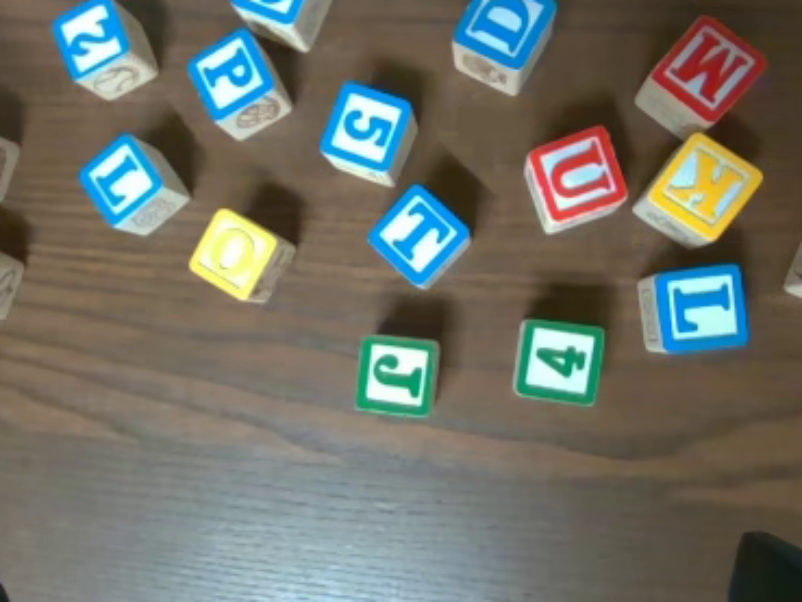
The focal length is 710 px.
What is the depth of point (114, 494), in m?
0.341
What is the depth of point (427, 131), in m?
0.308
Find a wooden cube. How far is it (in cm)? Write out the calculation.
Pixel: (240, 259)
Endpoints: (222, 291), (259, 226)
Span in pixels = sqrt((259 - 222)^2 + (291 - 226)^2) = 75 px
Real span ≈ 3.1 cm
Distance from the camera = focal length * real span / span in pixels = 710 * 3.1 / 75 = 29.3 cm
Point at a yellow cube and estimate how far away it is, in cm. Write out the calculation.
Pixel: (698, 194)
Endpoints: (666, 168), (732, 218)
Span in pixels = sqrt((732 - 666)^2 + (218 - 168)^2) = 83 px
Real span ≈ 3.0 cm
Distance from the camera = focal length * real span / span in pixels = 710 * 3.0 / 83 = 25.7 cm
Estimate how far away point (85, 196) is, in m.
0.339
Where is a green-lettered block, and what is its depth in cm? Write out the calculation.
Pixel: (401, 359)
Endpoints: (359, 372), (435, 380)
Span in pixels = sqrt((435 - 359)^2 + (380 - 372)^2) = 76 px
Real span ≈ 3.0 cm
Distance from the camera = focal length * real span / span in pixels = 710 * 3.0 / 76 = 28.0 cm
